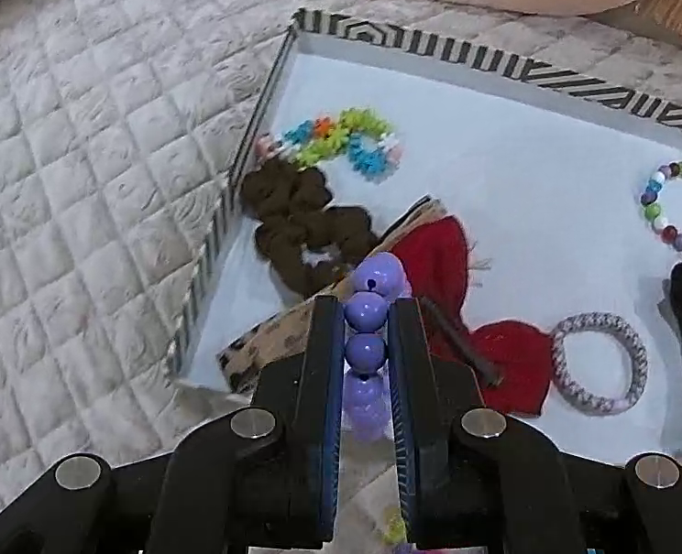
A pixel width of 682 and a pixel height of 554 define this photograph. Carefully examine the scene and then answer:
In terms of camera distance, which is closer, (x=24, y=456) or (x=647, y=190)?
(x=24, y=456)

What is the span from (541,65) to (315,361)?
0.924 feet

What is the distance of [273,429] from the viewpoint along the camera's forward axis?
79 millimetres

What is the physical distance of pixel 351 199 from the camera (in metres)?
0.303

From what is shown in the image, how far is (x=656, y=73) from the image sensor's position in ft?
1.214

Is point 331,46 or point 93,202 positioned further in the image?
point 331,46

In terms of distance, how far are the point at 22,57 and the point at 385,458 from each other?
34.3 centimetres

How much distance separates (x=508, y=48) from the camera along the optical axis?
362 millimetres

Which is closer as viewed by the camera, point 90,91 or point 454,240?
point 454,240

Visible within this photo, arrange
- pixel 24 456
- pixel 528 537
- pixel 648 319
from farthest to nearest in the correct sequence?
pixel 648 319 → pixel 24 456 → pixel 528 537

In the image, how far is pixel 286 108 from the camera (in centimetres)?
32.3

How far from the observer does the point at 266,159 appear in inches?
11.42

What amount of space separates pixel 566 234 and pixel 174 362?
0.719 feet

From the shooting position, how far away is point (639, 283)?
298 millimetres

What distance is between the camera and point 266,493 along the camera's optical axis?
73 mm

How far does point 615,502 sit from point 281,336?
0.186m

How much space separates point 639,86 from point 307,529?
1.330 ft

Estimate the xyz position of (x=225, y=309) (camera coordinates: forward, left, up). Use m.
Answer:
(0.276, 0.057, -0.017)

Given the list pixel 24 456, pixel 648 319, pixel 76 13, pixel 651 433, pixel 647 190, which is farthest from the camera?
pixel 76 13

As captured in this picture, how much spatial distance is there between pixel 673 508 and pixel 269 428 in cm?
5.6

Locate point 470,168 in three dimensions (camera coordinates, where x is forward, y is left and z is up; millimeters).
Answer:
(316, -75, 61)

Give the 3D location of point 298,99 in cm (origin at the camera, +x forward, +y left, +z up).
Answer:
(32.6, 2.6, 10.5)

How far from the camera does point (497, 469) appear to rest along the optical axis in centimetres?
7.1
